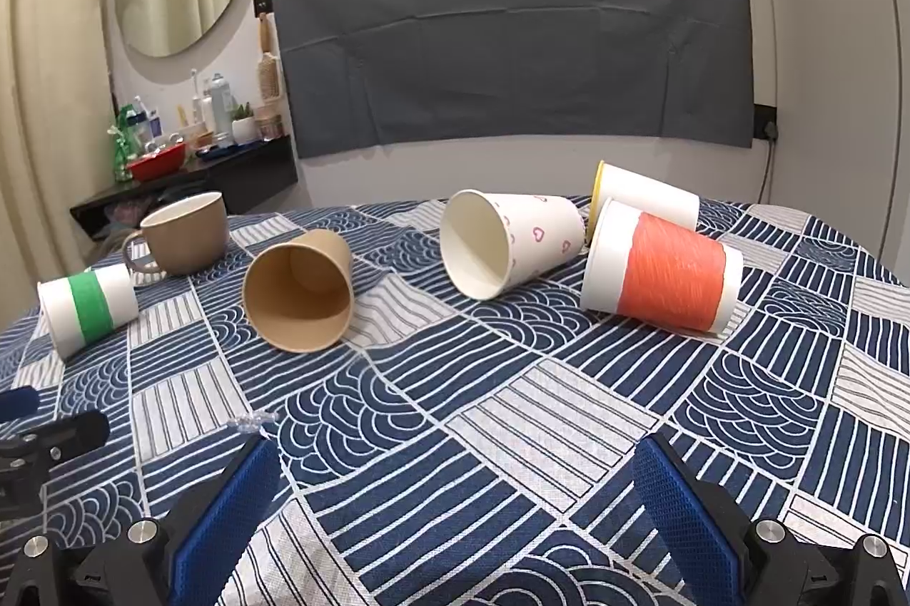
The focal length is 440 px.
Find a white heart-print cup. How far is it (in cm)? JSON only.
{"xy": [509, 242], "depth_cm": 26.2}
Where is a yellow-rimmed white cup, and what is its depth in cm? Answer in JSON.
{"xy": [649, 195], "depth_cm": 31.9}
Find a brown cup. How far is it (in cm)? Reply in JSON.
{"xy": [302, 291], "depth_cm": 31.0}
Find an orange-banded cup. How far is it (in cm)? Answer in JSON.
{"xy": [663, 274], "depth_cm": 22.2}
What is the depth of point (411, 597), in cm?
12.8
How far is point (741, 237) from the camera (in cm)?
37.1
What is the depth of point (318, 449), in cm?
19.3
